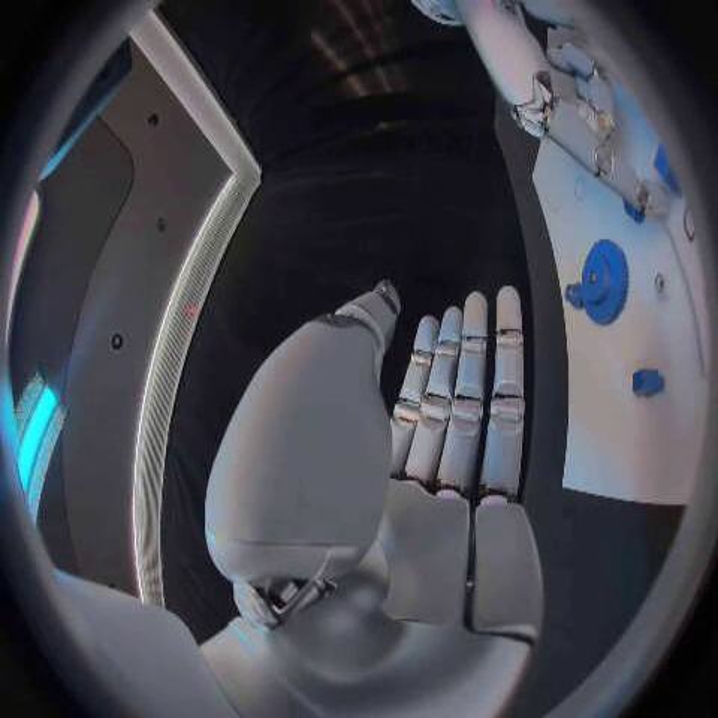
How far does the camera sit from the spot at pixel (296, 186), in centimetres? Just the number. 108.7
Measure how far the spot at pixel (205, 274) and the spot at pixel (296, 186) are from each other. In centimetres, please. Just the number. 76.4
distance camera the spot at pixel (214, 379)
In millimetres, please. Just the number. 840
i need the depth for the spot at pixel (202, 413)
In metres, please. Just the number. 0.814
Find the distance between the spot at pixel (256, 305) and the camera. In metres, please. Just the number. 0.865
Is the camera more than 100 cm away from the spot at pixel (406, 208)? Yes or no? No
